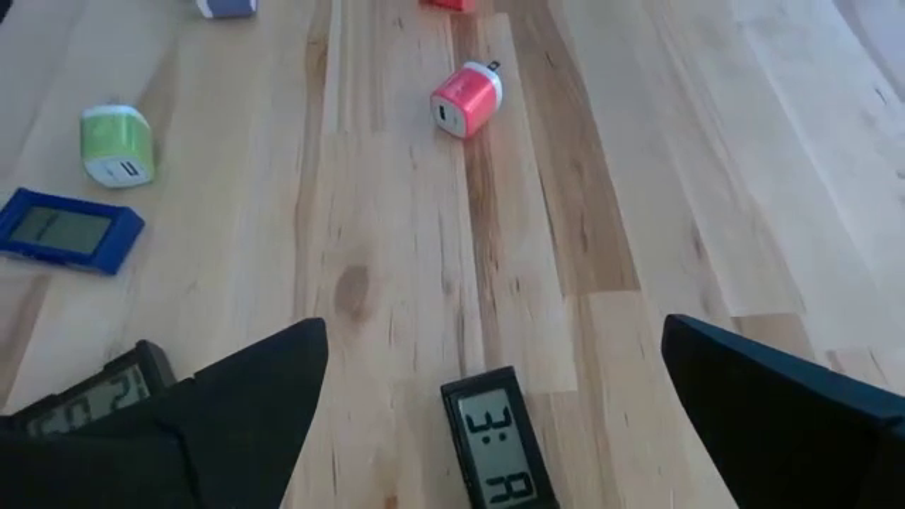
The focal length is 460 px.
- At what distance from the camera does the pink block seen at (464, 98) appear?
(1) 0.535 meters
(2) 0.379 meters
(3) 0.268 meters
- 3
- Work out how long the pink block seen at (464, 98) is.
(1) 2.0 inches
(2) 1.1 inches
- 1
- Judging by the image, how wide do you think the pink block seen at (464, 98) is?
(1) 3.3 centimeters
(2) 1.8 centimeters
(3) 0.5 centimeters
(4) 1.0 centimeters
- 1
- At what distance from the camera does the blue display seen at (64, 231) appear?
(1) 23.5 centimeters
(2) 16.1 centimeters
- 1
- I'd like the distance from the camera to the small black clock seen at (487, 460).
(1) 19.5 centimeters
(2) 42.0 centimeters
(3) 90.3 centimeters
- 1
